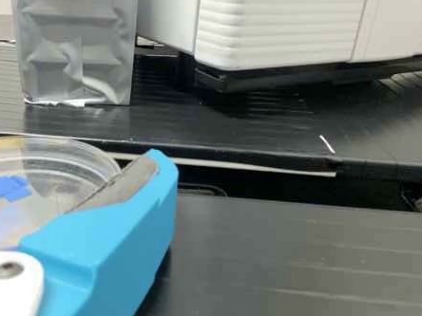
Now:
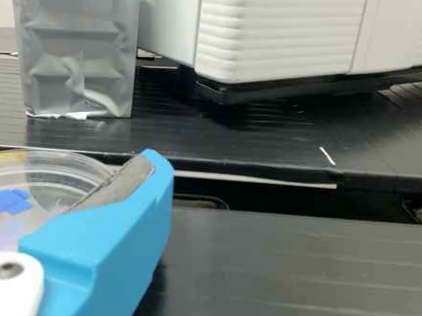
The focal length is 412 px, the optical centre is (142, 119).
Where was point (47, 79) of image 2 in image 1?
[46, 65]
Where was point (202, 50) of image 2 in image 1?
[202, 37]
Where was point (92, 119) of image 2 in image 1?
[91, 106]
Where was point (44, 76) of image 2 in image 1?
[42, 62]
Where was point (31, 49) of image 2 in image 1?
[29, 35]
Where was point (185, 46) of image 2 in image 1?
[185, 32]
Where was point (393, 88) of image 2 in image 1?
[394, 77]
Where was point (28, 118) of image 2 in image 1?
[26, 105]
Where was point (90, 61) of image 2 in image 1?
[89, 47]
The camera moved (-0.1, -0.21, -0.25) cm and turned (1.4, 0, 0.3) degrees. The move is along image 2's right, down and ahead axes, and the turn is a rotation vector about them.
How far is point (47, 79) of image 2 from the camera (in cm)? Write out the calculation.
In image 1: (46, 65)
Lens distortion: small
Without the rotation = (46, 65) rotated by (-1.4, 0, -0.3) degrees = (46, 76)
Disparity in y = 76 - 79 = -3 px, too small to triangulate
Estimated depth ~ 32.9 cm
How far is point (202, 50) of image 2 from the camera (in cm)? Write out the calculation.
In image 1: (202, 37)
Lens distortion: small
Without the rotation = (202, 37) rotated by (-1.4, 0, -0.3) degrees = (201, 47)
Disparity in y = 47 - 50 = -3 px, too small to triangulate
Estimated depth ~ 31.5 cm
